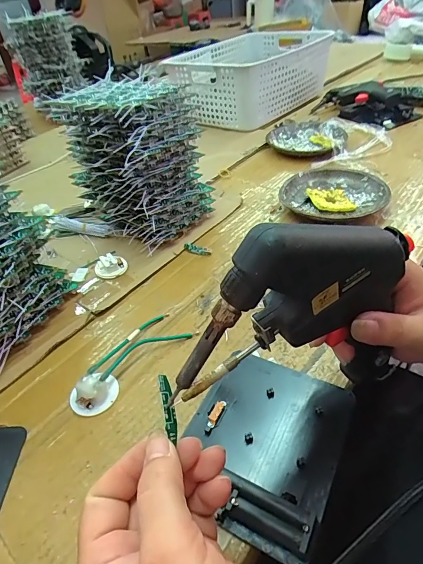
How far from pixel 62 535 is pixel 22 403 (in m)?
0.125

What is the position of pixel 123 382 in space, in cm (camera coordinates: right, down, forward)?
(-8.2, 9.3, 33.8)

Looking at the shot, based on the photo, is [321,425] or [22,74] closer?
[321,425]

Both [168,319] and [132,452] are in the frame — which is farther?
[168,319]

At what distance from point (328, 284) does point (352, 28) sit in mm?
1637

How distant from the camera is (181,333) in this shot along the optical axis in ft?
1.246

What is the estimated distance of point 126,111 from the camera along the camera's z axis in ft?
1.233

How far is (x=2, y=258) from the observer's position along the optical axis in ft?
1.108

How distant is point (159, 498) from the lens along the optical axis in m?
0.148

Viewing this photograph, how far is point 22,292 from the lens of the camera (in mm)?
364

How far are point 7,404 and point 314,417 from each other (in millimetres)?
268

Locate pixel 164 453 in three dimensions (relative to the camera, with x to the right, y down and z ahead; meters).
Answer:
(-0.022, 0.082, 0.174)

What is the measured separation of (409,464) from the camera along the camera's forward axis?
0.300 m

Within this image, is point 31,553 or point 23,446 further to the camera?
point 23,446

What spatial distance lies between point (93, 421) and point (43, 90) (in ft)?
3.070

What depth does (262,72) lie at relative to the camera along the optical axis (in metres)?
0.708

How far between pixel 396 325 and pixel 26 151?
81.3cm

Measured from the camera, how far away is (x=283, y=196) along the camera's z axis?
537mm

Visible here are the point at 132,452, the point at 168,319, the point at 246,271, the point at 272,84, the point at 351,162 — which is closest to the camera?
the point at 246,271

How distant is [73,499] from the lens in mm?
264

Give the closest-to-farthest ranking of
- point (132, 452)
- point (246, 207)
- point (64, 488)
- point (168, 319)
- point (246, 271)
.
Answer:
point (246, 271) < point (132, 452) < point (64, 488) < point (168, 319) < point (246, 207)

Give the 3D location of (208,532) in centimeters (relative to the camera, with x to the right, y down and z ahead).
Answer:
(-0.1, 13.1, 19.1)

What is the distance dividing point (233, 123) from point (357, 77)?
476 millimetres
